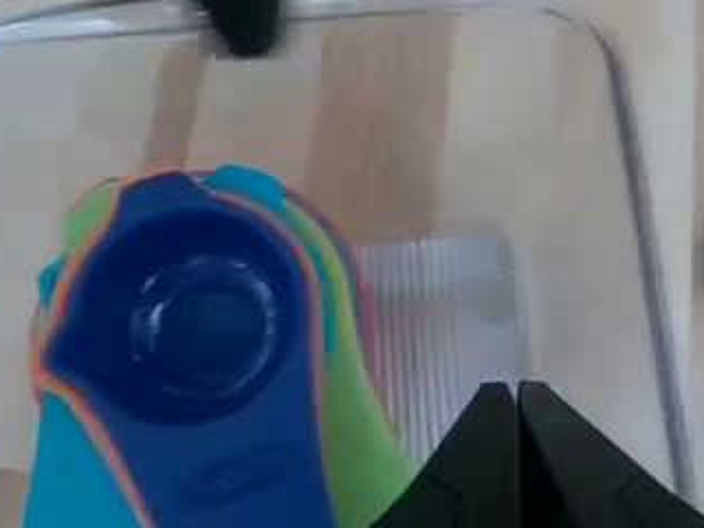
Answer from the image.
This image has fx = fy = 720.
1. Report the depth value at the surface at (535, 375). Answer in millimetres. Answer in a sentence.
The surface at (535, 375) sits 224mm from the camera.
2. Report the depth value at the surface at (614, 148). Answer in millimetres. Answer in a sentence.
The surface at (614, 148) sits 244mm from the camera.
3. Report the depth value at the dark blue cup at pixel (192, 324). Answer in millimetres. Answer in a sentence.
The dark blue cup at pixel (192, 324) sits 172mm from the camera.
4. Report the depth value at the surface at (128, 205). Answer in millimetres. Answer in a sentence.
The surface at (128, 205) sits 176mm from the camera.
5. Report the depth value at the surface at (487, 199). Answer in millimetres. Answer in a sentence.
The surface at (487, 199) sits 245mm from the camera.
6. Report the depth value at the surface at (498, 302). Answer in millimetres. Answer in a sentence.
The surface at (498, 302) sits 233mm from the camera.
